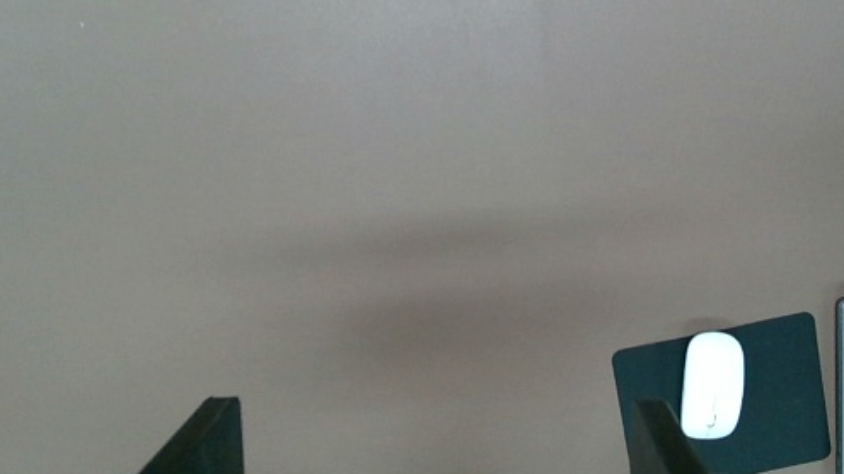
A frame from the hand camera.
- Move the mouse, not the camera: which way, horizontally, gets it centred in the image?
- left
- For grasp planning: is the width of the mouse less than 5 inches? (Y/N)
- Y
